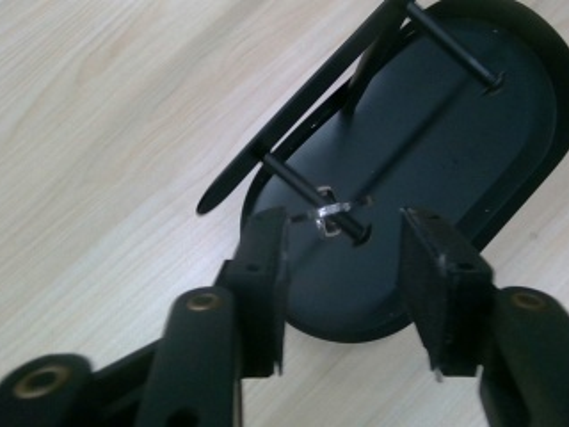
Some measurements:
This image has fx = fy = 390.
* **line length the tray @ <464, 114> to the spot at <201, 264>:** 237 millimeters
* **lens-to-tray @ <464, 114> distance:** 300 millimeters
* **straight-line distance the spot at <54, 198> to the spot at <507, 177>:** 350 millimeters
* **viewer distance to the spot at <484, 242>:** 282 millimeters
